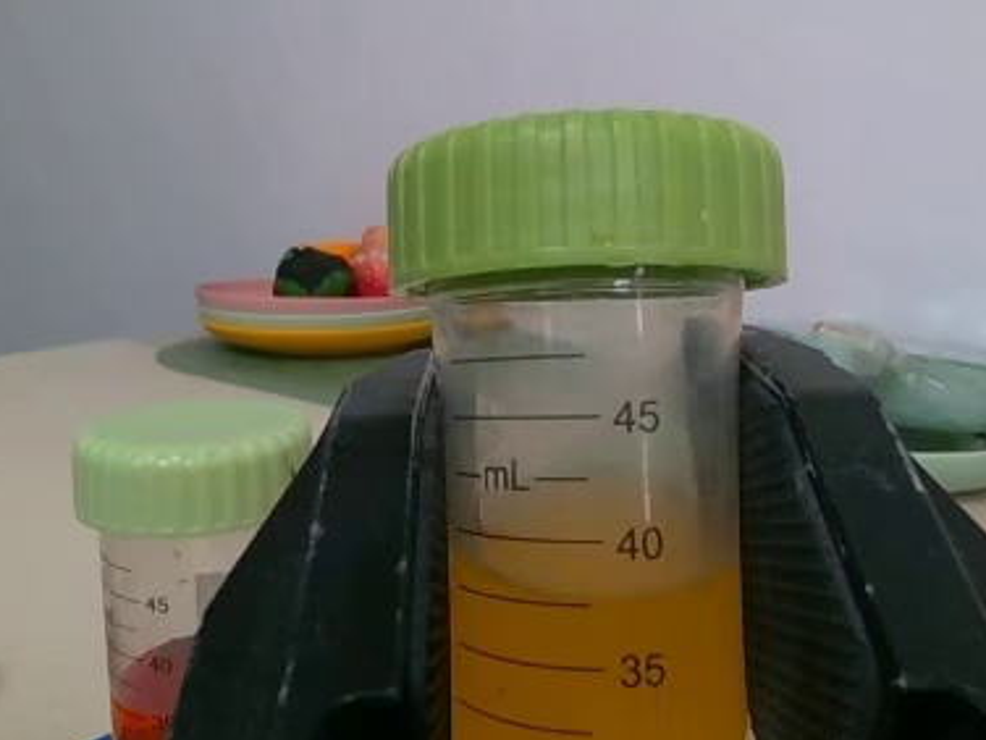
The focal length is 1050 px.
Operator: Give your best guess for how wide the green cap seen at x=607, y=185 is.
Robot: 1.2 centimetres.
